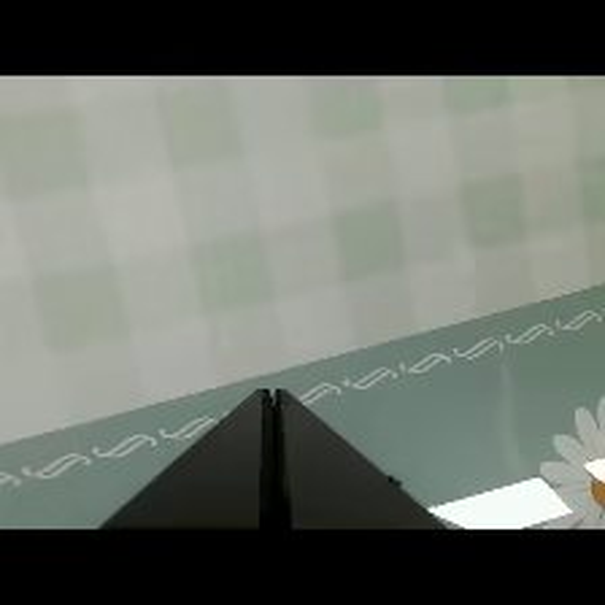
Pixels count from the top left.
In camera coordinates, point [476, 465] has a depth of 39 centimetres.
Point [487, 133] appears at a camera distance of 38 centimetres.
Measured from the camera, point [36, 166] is 33 centimetres away.
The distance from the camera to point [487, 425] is 40 centimetres.
